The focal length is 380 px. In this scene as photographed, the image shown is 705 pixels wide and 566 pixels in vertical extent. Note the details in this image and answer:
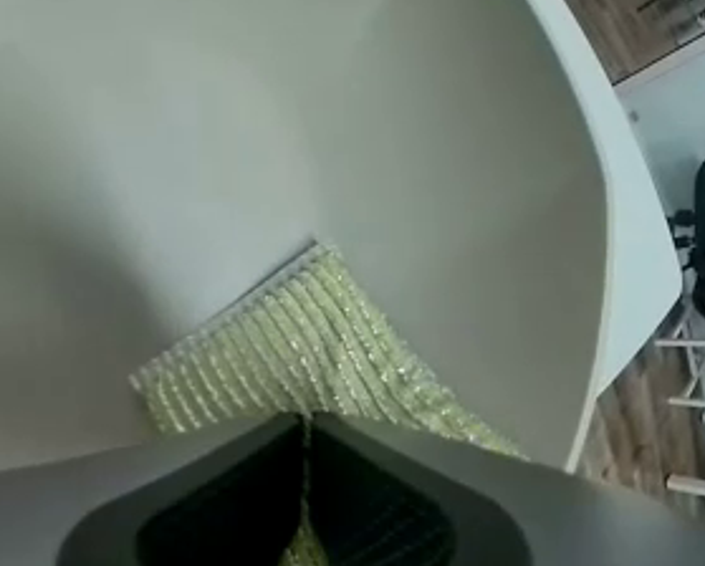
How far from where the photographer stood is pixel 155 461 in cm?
7.5

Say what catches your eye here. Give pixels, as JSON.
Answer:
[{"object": "scrubber", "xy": [294, 344]}]

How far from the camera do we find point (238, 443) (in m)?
0.087

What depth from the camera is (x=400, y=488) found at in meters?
0.077

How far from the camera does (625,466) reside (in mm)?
1490

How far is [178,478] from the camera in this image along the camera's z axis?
0.072 metres

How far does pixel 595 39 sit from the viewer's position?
1.695 meters

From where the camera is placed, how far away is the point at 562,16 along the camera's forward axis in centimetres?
27.6

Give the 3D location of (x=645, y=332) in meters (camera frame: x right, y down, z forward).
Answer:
(0.237, 0.046, 0.275)

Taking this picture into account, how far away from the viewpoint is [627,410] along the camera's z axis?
4.923 feet

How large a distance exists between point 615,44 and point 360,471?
106.88 inches

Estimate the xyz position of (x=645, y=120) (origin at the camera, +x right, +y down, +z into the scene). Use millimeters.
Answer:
(1463, -744, 1534)
